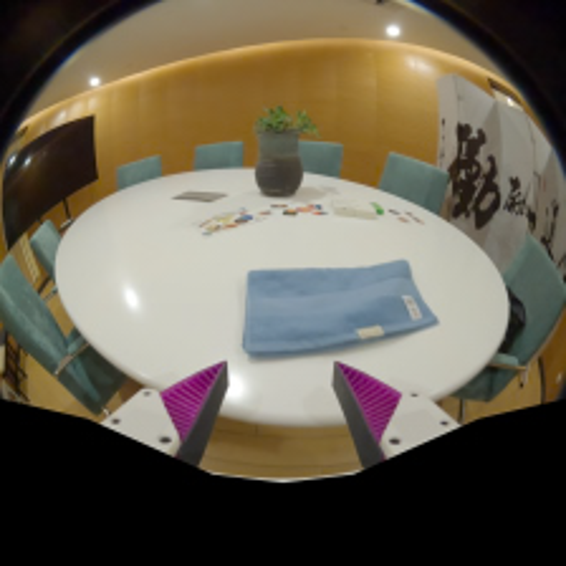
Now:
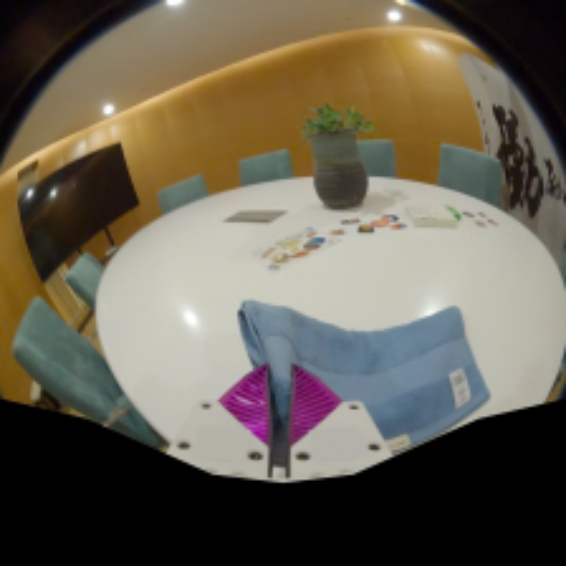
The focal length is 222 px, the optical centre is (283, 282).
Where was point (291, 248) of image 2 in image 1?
[224, 221]
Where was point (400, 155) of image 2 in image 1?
[351, 159]
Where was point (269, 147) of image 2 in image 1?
[227, 137]
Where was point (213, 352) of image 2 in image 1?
[151, 291]
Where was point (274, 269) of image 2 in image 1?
[206, 235]
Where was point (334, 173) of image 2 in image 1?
[273, 165]
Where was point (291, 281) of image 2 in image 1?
[219, 244]
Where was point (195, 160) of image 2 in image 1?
[156, 141]
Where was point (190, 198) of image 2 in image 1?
[145, 177]
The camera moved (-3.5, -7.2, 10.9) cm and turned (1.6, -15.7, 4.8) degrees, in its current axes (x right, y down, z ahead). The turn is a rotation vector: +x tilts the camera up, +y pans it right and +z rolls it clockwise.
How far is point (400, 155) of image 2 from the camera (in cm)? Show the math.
Same point in image 1: (351, 159)
Lens distortion: too large to triangulate
Depth ≈ 203.5 cm
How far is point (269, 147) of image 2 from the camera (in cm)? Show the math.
Same point in image 1: (227, 137)
Lens distortion: too large to triangulate
Depth ≈ 270.3 cm
